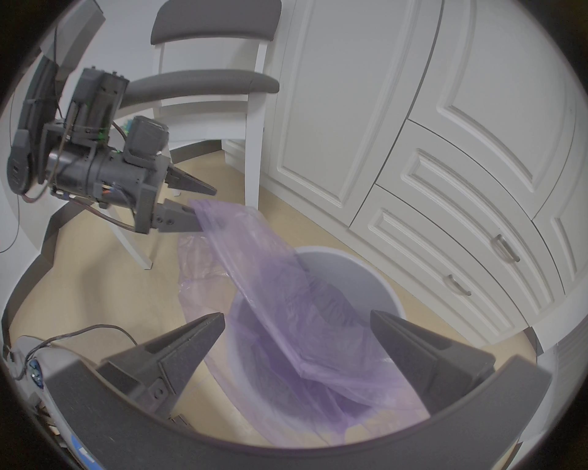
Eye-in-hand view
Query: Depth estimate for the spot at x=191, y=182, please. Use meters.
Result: I'd estimate 0.200m.
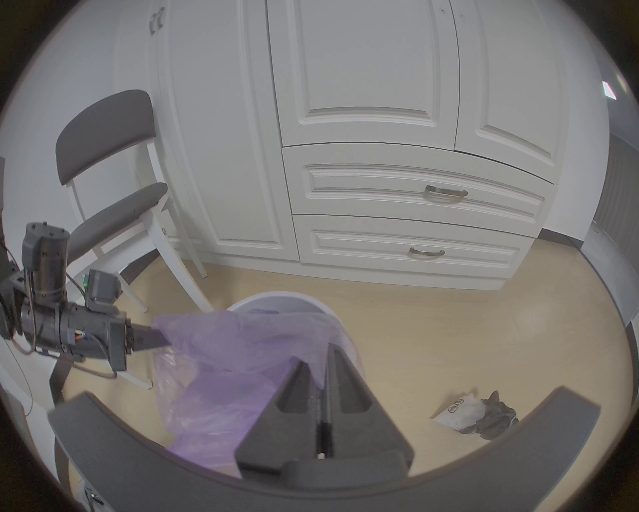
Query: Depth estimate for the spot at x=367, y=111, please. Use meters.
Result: I'd estimate 0.285m.
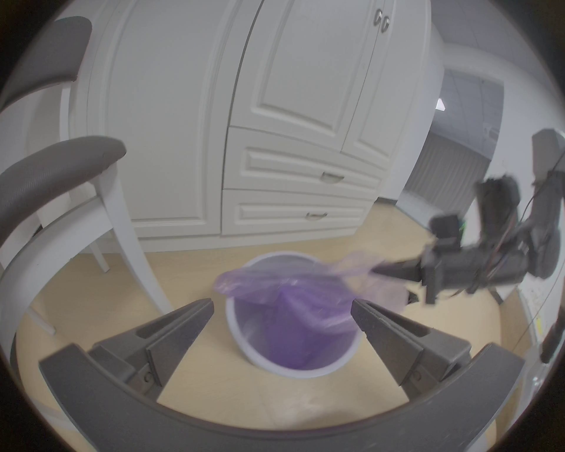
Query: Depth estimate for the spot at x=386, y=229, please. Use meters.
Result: I'd estimate 1.167m.
